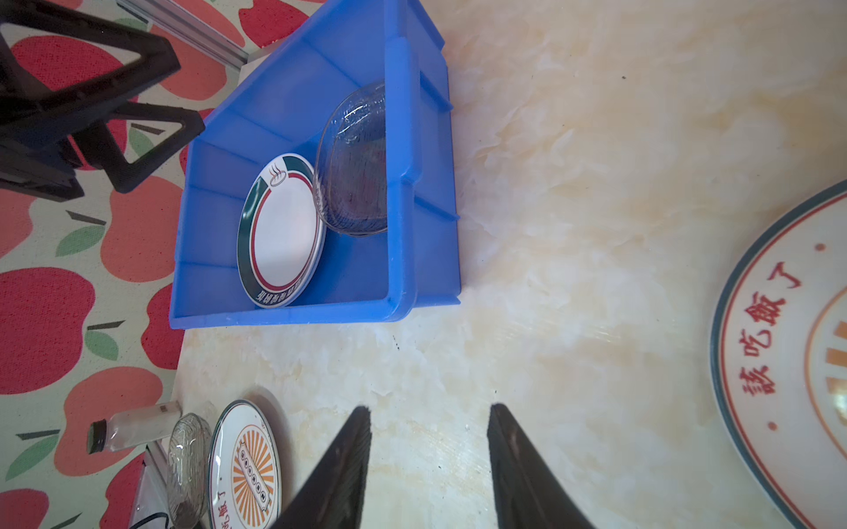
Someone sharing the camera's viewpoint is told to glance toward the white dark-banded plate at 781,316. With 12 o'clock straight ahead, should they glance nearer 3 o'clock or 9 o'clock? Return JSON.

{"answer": "3 o'clock"}

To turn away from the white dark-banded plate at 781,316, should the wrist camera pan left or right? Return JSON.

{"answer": "left"}

